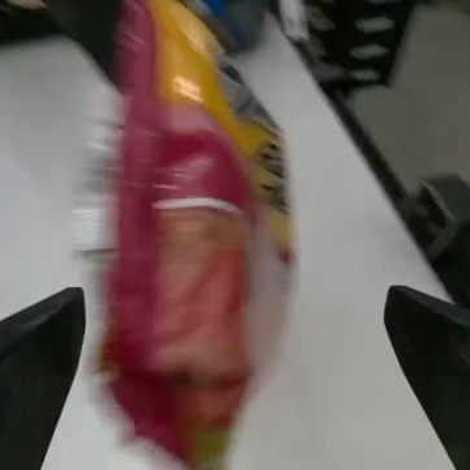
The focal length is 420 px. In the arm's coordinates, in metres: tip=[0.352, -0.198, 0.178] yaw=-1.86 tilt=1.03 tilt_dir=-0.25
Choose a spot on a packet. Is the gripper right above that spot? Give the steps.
Packet: pixel (191, 273)
Where the gripper would land: (239, 312)
Error right in the image: about -0.009 m
Error up in the image: about -0.008 m (measured parallel to the ground, though from here the point appears above the landing spot)
Image right, in the arm's axes = (cos(yaw), sin(yaw)) = (cos(-1.86), sin(-1.86)) = (-0.285, -0.958)
Image up, in the arm's axes = (-sin(yaw), cos(yaw)) = (0.958, -0.285)
Move = error right * image right + error up * image up = -0.009 * (-0.285, -0.958) + (-0.008) * (0.958, -0.285) = (-0.005, 0.011) m
Target = tip + move = (0.352, -0.198) + (-0.005, 0.011) = (0.347, -0.187) m
Distance to move = sqrt((-0.005)^2 + 0.011^2) = 0.012 m
Lined up (within 0.02 m)? 0.012 < 0.02, so yes
